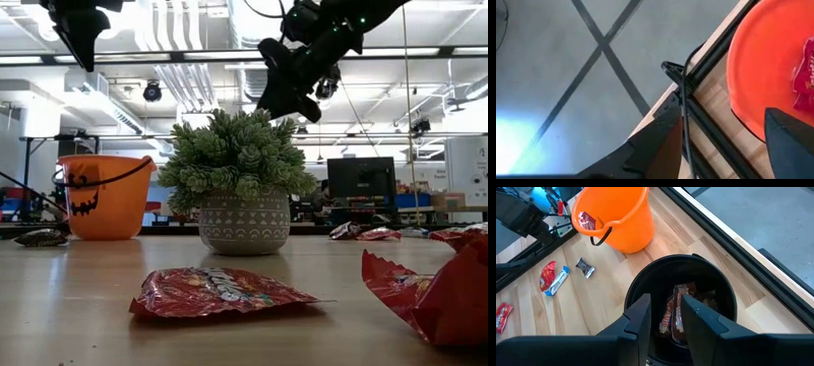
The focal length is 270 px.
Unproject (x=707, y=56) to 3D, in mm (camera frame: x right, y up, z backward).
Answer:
(86, 53, -434)

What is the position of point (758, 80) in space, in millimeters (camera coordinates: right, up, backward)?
(120, 10, -304)

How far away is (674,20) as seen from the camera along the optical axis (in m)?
1.54

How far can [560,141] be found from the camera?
216.9cm

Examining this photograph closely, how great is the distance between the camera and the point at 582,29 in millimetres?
2084

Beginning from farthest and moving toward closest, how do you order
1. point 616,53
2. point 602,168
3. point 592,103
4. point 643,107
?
point 592,103, point 616,53, point 643,107, point 602,168

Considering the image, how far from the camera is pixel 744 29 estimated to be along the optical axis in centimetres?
27.5

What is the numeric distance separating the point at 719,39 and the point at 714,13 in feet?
3.35

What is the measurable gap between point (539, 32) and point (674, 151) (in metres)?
2.61

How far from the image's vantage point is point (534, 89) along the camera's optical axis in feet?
8.03

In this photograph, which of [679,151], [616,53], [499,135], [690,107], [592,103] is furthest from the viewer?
[499,135]

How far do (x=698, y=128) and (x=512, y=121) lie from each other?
8.483ft

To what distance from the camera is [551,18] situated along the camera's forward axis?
2349 mm

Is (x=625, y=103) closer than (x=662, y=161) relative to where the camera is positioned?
No

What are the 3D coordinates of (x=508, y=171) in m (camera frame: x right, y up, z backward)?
(-1.252, -0.708, -2.637)

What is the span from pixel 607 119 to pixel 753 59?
161.5cm

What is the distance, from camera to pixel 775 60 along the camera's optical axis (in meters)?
0.33

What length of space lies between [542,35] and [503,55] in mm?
661

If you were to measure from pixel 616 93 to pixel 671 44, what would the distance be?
0.51m

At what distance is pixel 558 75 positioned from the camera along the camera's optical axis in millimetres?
2236

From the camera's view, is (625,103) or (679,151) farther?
(625,103)

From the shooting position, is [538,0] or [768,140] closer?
[768,140]

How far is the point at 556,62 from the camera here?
2.27 m
